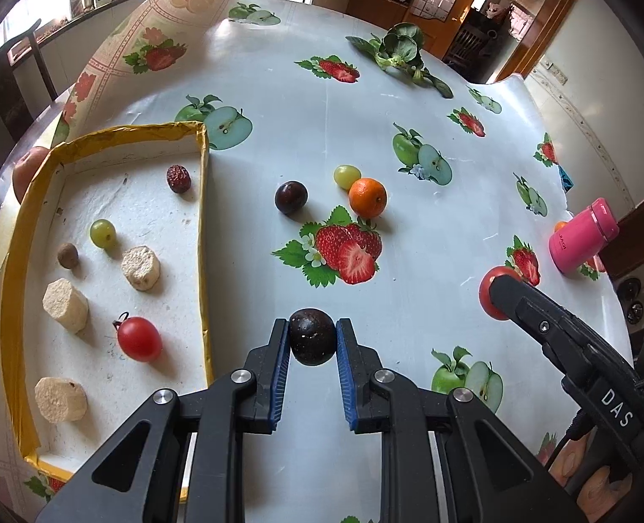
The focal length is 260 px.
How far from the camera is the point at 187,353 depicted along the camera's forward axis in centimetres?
15.6

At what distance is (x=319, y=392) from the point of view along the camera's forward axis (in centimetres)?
16.9

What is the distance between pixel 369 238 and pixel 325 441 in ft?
0.57

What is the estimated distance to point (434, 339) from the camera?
0.20m

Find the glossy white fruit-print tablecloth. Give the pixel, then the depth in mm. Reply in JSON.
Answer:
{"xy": [282, 109], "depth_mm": 256}

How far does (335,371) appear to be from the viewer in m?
0.18

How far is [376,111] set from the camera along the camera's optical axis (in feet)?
0.95

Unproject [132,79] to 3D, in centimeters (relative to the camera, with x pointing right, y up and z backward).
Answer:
(-25.0, 24.5, -21.2)

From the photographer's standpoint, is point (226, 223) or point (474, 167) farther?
point (474, 167)

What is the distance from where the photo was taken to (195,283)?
17.7 centimetres

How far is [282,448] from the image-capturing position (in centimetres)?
14.5

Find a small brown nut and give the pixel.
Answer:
(68, 255)

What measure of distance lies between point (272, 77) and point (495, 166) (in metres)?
0.36

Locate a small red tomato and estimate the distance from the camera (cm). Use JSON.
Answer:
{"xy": [139, 344], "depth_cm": 12.9}

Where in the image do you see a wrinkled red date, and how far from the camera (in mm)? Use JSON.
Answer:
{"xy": [179, 179], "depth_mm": 188}

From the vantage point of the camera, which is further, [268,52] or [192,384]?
[268,52]

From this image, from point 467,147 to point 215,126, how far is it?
0.36 meters

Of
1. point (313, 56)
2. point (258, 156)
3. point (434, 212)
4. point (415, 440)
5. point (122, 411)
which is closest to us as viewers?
point (415, 440)

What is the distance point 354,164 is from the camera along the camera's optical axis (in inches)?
10.32

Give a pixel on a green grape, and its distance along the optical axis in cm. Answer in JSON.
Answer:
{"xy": [347, 176], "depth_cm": 23.5}

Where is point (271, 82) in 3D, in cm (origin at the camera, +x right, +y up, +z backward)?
(-5.9, 21.8, -25.9)

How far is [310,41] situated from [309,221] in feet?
1.03

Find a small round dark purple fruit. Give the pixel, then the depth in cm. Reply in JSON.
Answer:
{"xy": [312, 341], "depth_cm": 11.0}
